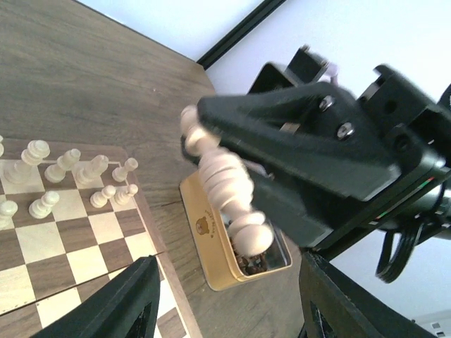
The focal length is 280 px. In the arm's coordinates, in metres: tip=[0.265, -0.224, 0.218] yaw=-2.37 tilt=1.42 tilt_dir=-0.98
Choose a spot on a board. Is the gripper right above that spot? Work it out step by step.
Board: at (58, 257)
Where the gripper would land: below the picture
Error right in the picture ≈ -0.008 m
Error up in the picture ≈ 0.081 m
Picture right, in the arm's axes = (cos(yaw), sin(yaw)) = (cos(-2.37), sin(-2.37)) = (-0.717, -0.697)
Picture up, in the arm's axes = (-sin(yaw), cos(yaw)) = (0.697, -0.717)
Move = error right × picture right + error up × picture up = -0.008 × (-0.717, -0.697) + 0.081 × (0.697, -0.717) = (0.062, -0.053) m
Goal = tip + move = (0.265, -0.224) + (0.062, -0.053) = (0.327, -0.277) m
Length of the move = √(0.062² + (-0.053)²) = 0.082 m
Lined up (within 0.02 m)? 0.082 ≥ 0.02, so no
